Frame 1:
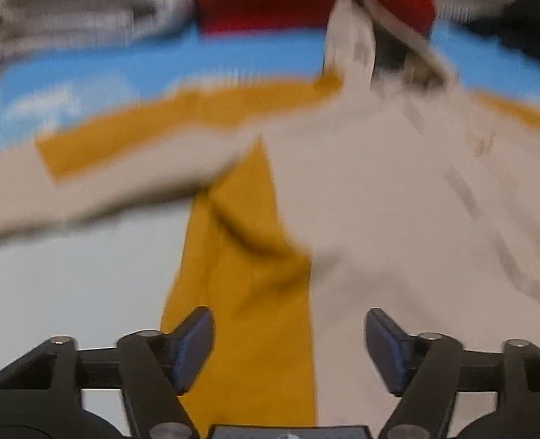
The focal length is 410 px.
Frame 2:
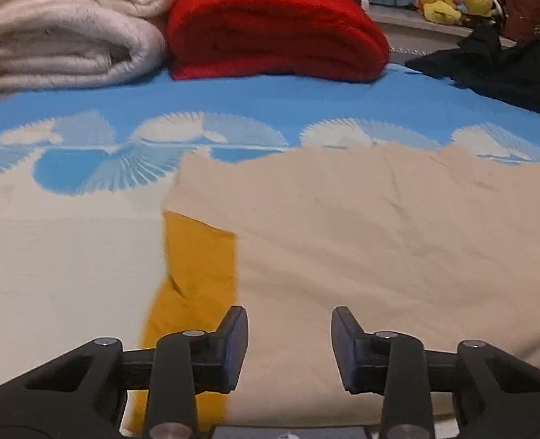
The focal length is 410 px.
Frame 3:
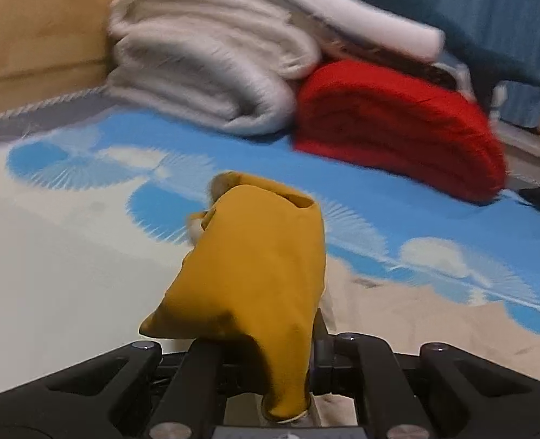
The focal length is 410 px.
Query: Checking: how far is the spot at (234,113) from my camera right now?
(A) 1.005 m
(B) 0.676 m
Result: A
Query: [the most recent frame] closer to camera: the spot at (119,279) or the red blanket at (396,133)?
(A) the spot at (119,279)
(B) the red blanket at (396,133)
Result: A
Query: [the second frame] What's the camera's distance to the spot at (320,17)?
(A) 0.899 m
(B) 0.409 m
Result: A
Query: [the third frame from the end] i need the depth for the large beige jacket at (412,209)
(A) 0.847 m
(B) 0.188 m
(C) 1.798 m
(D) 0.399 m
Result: D
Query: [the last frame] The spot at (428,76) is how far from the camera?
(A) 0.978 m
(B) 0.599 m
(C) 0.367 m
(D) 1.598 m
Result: A
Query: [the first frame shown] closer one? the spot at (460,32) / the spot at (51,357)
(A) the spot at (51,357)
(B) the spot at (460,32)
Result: A
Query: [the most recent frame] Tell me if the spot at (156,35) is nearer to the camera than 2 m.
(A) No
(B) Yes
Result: B
